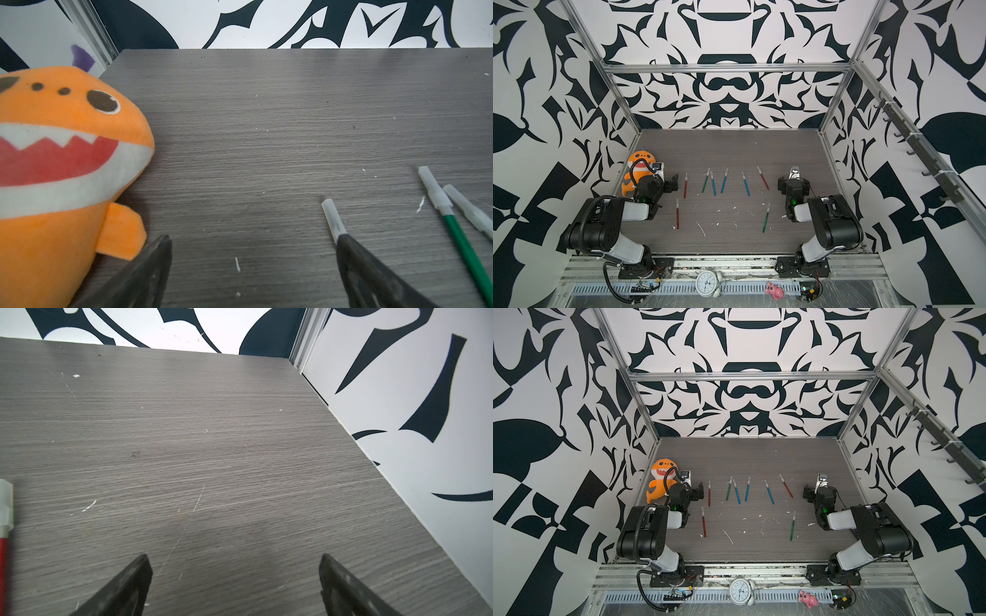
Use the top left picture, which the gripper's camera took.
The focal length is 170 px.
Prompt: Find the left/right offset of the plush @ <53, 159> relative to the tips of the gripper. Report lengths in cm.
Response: From here, 12.5 cm left.

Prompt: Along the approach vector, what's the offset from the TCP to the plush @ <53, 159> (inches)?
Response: Estimated 1.2 in.

